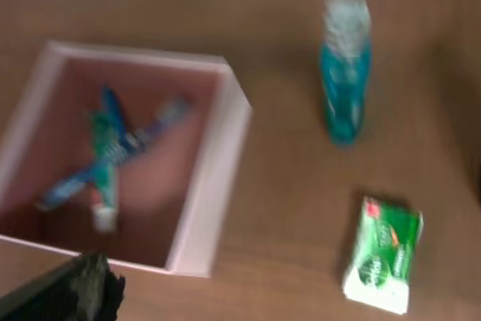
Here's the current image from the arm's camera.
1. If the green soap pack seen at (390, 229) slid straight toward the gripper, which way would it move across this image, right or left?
left
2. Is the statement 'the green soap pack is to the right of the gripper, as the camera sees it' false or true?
true
